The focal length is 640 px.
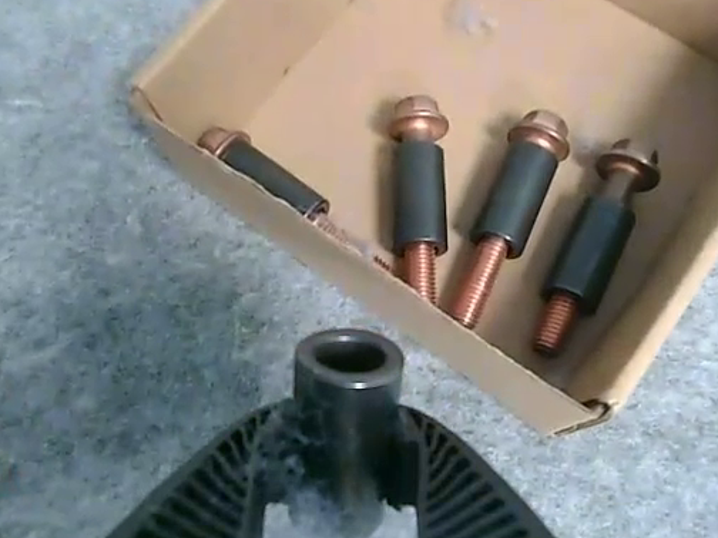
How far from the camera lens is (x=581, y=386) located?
179 millimetres

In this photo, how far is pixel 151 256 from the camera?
0.21 m

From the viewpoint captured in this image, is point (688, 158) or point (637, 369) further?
point (688, 158)

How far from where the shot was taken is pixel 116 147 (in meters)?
0.23

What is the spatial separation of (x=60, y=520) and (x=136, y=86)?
0.410ft

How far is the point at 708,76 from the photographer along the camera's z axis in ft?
0.76

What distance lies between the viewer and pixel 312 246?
0.19 m

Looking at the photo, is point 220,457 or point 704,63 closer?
point 220,457

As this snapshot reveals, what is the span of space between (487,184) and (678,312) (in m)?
0.09

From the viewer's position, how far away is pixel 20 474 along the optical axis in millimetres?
191

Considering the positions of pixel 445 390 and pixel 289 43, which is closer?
pixel 445 390

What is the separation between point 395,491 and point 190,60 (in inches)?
5.37

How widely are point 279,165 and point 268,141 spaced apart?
0.02m

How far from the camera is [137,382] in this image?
200mm

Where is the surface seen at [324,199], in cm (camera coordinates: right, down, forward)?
(-1.1, -2.2, 20.5)

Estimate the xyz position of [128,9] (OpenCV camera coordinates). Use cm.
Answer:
(-8.6, -9.7, 25.0)

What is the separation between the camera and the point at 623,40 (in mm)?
237

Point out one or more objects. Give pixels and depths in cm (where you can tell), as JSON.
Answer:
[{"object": "black sleeve", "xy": [351, 370]}, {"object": "cardboard box", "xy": [332, 86], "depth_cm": 23.3}]
